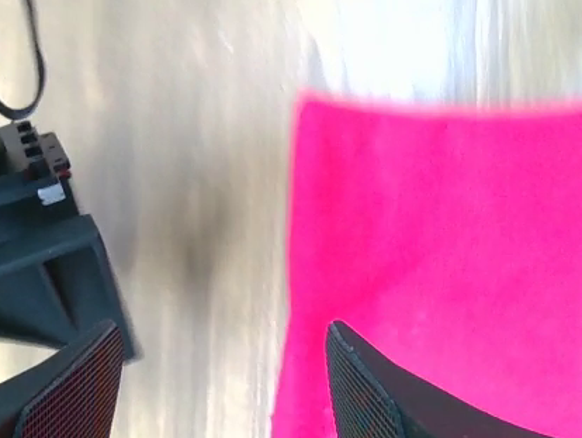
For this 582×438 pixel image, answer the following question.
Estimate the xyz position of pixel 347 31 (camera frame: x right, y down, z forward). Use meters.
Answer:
(0.031, -0.103, 0.317)

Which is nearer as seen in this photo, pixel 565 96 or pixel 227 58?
pixel 565 96

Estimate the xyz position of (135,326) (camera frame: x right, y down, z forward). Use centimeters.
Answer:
(-9.7, 6.6, 33.2)

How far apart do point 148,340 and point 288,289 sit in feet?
0.314

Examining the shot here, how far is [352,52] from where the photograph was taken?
314mm

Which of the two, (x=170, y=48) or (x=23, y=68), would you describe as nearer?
(x=170, y=48)

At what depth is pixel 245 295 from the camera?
313mm

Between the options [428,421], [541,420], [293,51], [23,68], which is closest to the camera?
[428,421]

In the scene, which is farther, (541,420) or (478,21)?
(478,21)

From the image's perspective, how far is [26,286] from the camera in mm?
201

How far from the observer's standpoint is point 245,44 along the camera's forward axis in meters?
0.336

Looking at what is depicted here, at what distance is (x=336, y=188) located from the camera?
0.990 ft

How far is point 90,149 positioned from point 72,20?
96 mm

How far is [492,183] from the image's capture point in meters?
0.277

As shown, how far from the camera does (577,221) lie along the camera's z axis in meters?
0.262

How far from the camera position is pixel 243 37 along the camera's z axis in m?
0.337

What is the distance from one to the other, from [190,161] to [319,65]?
0.307 ft

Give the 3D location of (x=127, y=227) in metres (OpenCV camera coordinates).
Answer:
(-0.104, 0.005, 0.344)

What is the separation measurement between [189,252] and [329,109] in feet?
0.380

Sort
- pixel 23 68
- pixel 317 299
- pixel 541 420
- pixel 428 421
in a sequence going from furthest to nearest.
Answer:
pixel 23 68 → pixel 317 299 → pixel 541 420 → pixel 428 421

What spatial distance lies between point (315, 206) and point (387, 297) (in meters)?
0.063

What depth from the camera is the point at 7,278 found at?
19.6 centimetres

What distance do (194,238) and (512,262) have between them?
0.173m
